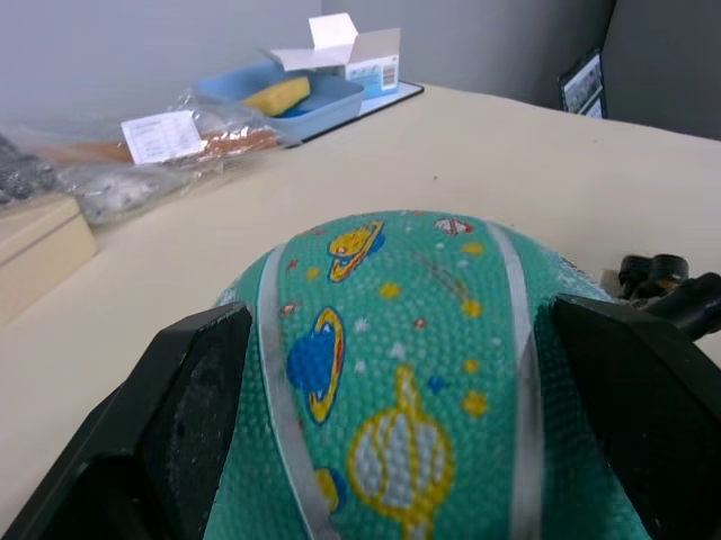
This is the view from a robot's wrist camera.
- Need depth of the point at (184,204) from the camera. Measure in cm.
- 46.8 centimetres
- The point at (579,61) or the point at (472,289), which one's closer?
- the point at (472,289)
- how far the point at (478,287) from the point at (202,402)
Measure in cm.
- 5.9 centimetres
- The point at (202,402) closer than the point at (478,287)?
- yes
